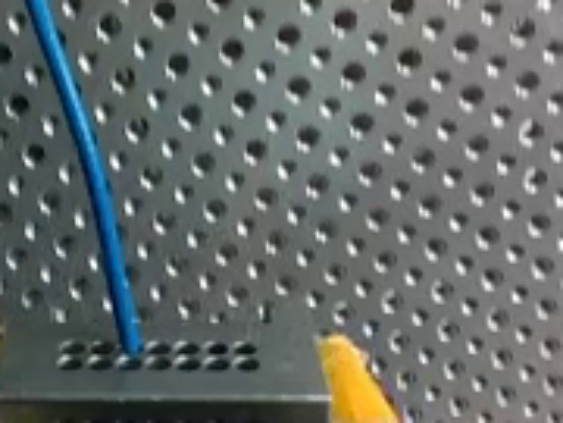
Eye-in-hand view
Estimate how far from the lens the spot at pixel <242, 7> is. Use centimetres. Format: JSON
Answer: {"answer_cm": 31.7}
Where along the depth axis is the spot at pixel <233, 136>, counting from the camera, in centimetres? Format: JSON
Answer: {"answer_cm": 33.7}
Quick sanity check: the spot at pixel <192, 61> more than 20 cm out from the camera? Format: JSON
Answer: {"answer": true}
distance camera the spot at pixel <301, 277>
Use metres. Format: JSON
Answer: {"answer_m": 0.364}
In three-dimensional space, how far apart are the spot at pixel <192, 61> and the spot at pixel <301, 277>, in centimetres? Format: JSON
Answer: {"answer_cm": 9.6}
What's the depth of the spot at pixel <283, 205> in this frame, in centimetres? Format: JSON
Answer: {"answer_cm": 35.1}
